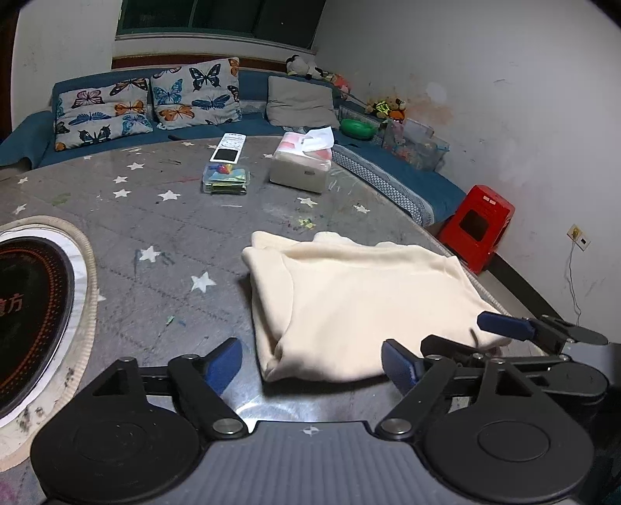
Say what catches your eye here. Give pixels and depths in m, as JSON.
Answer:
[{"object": "table", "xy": [163, 233], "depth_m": 0.286}]

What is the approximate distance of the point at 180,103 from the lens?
1452mm

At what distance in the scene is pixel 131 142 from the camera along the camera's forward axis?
1.165m

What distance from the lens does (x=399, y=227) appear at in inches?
16.99

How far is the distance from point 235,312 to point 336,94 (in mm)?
2551

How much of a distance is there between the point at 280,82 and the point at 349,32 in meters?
1.117

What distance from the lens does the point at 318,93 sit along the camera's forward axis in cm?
203.9

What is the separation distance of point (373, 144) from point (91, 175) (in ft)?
6.661

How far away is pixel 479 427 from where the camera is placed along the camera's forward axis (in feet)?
0.171

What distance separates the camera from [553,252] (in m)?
1.405

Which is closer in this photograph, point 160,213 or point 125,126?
point 160,213

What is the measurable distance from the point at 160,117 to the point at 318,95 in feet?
4.187

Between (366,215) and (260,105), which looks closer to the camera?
(366,215)

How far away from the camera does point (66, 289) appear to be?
200 millimetres

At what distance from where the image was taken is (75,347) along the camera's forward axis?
0.164 metres

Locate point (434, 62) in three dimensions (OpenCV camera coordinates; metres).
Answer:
(0.943, -1.623, 1.636)

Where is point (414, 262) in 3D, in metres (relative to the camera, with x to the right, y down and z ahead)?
(0.123, -0.012, 0.333)

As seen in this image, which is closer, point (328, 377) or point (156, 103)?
point (328, 377)
